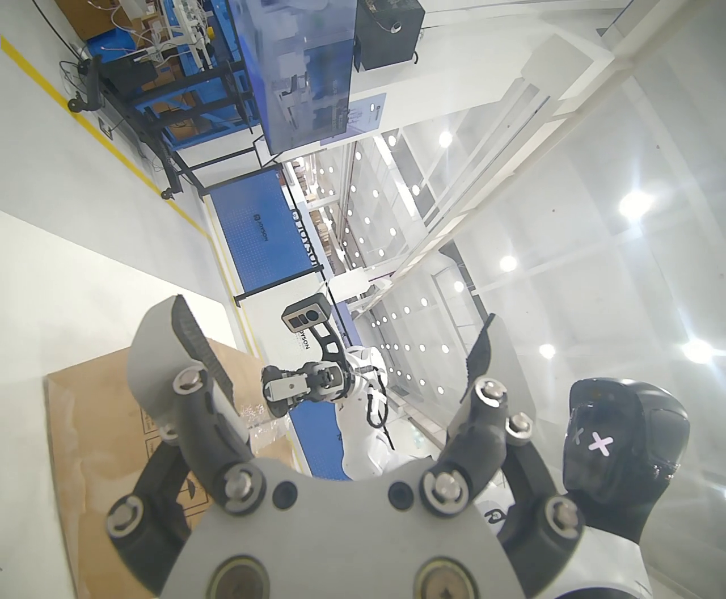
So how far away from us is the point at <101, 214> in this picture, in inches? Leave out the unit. 56.1
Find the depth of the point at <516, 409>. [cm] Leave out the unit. 8.3
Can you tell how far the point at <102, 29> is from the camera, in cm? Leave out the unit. 168.9
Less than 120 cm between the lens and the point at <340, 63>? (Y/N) N
